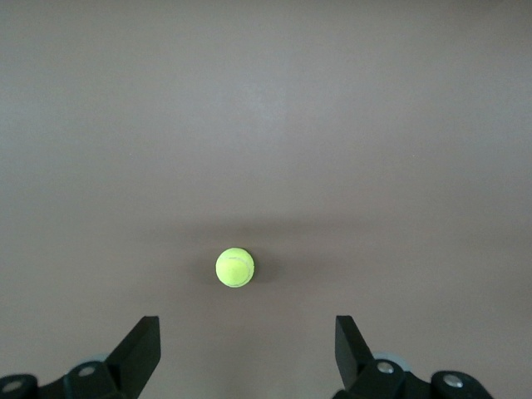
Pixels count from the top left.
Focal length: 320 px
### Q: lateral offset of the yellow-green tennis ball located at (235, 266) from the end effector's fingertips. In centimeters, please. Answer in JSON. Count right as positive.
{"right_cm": -4.6}

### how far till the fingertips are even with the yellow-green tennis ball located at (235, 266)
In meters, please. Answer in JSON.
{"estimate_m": 0.372}

